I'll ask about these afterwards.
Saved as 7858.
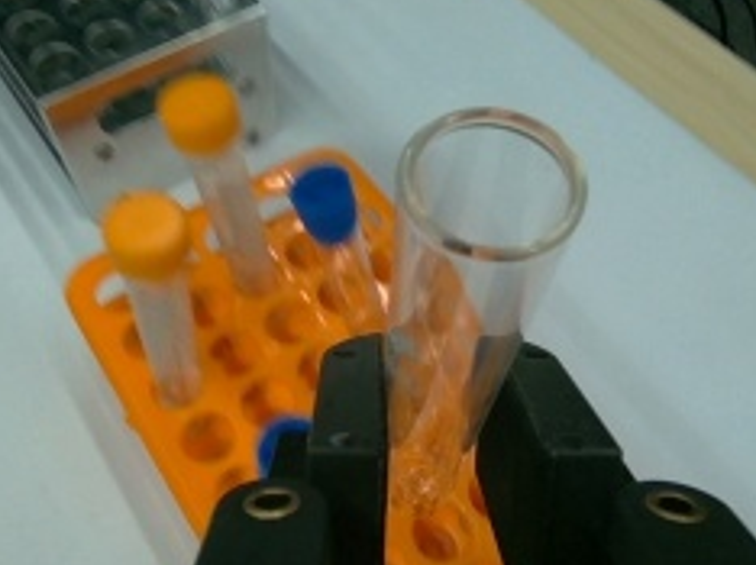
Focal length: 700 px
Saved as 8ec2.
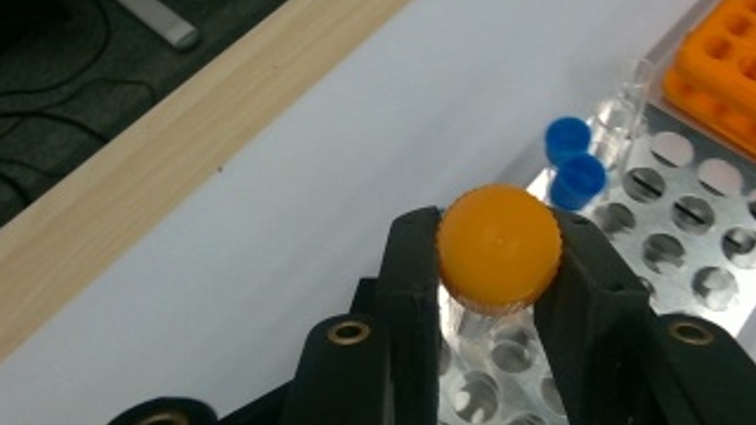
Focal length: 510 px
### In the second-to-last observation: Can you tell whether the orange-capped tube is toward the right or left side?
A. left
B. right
A. left

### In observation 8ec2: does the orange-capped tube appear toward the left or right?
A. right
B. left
A. right

